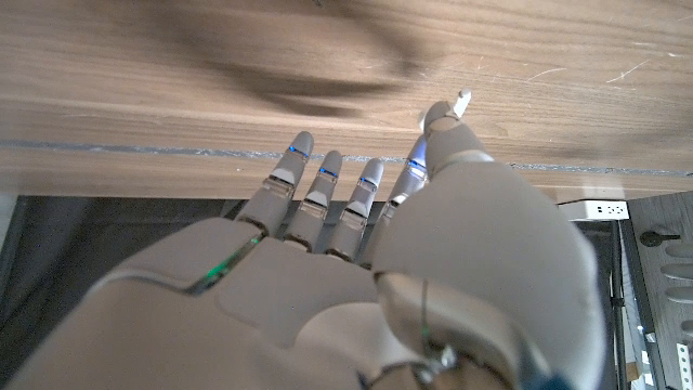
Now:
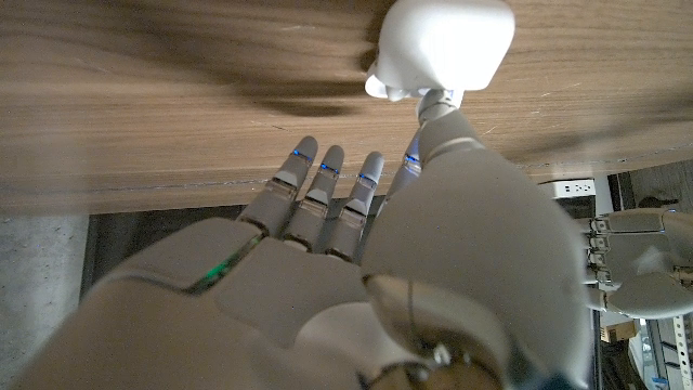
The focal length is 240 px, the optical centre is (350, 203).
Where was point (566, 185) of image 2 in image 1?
[598, 206]
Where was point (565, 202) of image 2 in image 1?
[586, 225]
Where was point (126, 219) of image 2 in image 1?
[69, 206]
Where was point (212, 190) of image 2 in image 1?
[181, 164]
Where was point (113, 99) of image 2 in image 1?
out of view
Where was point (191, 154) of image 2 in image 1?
[128, 57]
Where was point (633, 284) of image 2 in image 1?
out of view
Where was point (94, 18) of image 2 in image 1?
out of view
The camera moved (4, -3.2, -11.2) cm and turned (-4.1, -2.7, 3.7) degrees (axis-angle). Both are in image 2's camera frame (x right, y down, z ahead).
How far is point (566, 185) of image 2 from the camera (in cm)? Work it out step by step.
In image 1: (598, 206)
Lens distortion: small
Without the rotation = (598, 206) rotated by (4.1, 2.7, -3.7) degrees = (623, 171)
Parallax in x = 623 − 566 = 57 px
Pixels from centre = 623 − 350 = 273 px
Depth = (focal length × move right − pixels from centre × move ahead) ÷ parallax = (240 × 4 − 273 × (-11.2)) ÷ 57 = (960 − (-3057.6)) ÷ 57 = 4017.6 ÷ 57 = 70.5 cm
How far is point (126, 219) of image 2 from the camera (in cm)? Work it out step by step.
In image 1: (69, 206)
Lens distortion: small
Without the rotation = (69, 206) rotated by (4.1, 2.7, -3.7) degrees = (95, 206)
Parallax in x = 95 − 126 = -31 px
Pixels from centre = 95 − 350 = -255 px
Depth = (focal length × move right − pixels from centre × move ahead) ÷ parallax = (240 × 4 − (-255) × (-11.2)) ÷ (-31) = (960 − 2856) ÷ (-31) = -1896 ÷ (-31) = 61.2 cm
